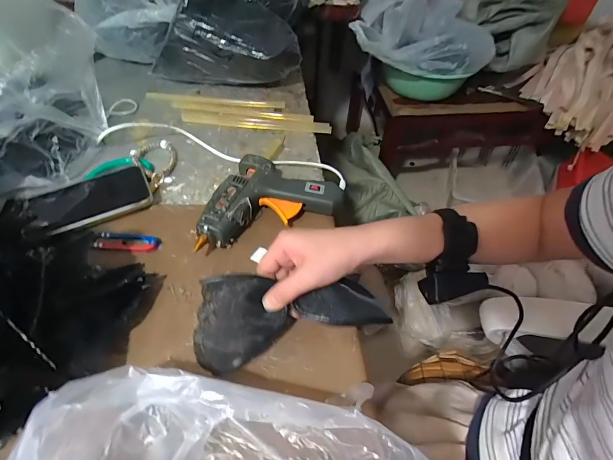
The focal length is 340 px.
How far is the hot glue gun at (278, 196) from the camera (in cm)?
45.9
